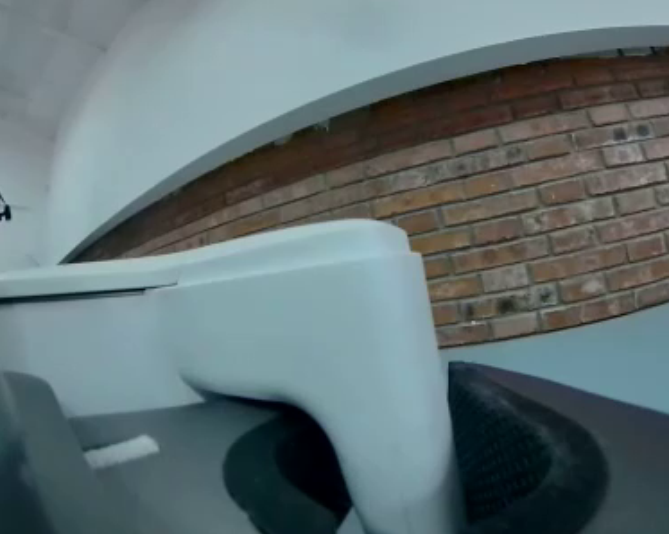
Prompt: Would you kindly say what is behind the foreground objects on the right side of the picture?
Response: A brick wall

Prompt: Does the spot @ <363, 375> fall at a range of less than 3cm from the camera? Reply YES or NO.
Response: NO

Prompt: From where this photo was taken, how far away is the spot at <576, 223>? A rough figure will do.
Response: The distance from the camera to the spot at <576, 223> is 41cm.

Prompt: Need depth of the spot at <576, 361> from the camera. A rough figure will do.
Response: The spot at <576, 361> is at a depth of 32cm.

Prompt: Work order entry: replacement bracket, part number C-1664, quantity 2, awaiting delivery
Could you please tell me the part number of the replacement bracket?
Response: The part number of the replacement bracket is C-1664.

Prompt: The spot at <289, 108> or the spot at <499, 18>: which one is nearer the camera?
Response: Of the spot at <499, 18> and the spot at <289, 108>, the one nearer the lens is the spot at <499, 18>.

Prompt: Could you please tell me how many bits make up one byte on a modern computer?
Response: Eight bits

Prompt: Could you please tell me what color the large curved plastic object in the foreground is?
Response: The large curved plastic object is white.

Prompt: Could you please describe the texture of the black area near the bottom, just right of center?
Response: A fine mesh-like texture

